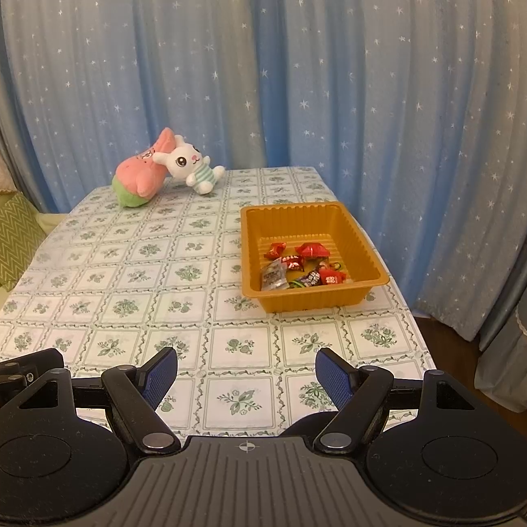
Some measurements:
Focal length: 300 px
Q1. Is the orange plastic basket at pixel column 298, row 223 too wide for a 0.092 m grip?
A1. Yes

Q2. With the orange plastic basket at pixel column 298, row 223 as the reference, is the green cushion at pixel column 5, row 240 to its left or right in the image?
A2. left

Q3. Imagine the robot picked up the green cushion at pixel column 5, row 240 and placed it at the orange plastic basket at pixel column 298, row 223. Would it have moved the object closer to the camera or farther from the camera?
A3. closer

